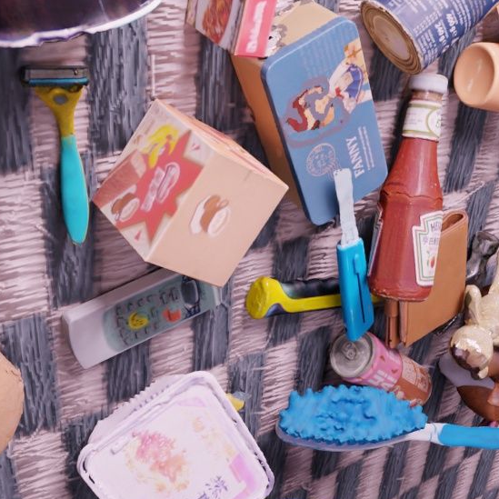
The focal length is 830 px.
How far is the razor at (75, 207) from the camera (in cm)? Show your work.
Edges: (74, 66), (74, 243)
Physical span across the view ≈ 12.2 cm
Span in the image = 243 - 66 = 177 px
Depth = focal length · physical span / span in the image = 830 · 12.2 / 177 = 57.2 cm
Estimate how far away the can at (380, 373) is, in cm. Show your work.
Edges: (330, 346), (431, 384)
Physical span across the view ≈ 12.1 cm
Span in the image = √((431 - 330)² + (384 - 346)²) = 108 px
Depth = focal length · physical span / span in the image = 830 · 12.1 / 108 = 93.0 cm
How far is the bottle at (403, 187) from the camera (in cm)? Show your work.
Edges: (429, 72), (397, 300)
Physical span across the view ≈ 21.0 cm
Span in the image = √((429 - 397)² + (300 - 72)²) = 230 px
Depth = focal length · physical span / span in the image = 830 · 21.0 / 230 = 75.8 cm
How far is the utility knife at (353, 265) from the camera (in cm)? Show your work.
Edges: (337, 170), (362, 336)
Physical span across the view ≈ 15.2 cm
Span in the image = √((362 - 337)² + (336 - 170)²) = 168 px
Depth = focal length · physical span / span in the image = 830 · 15.2 / 168 = 75.1 cm
